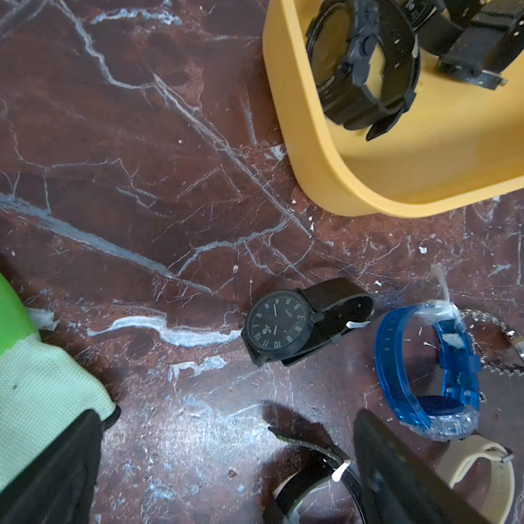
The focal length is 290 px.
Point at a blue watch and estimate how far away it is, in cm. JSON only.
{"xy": [442, 417], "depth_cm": 17.3}
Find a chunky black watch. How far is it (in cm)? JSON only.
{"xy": [349, 26], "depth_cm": 15.1}
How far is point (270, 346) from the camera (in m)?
0.165
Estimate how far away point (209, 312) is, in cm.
18.8
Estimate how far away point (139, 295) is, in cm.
18.1
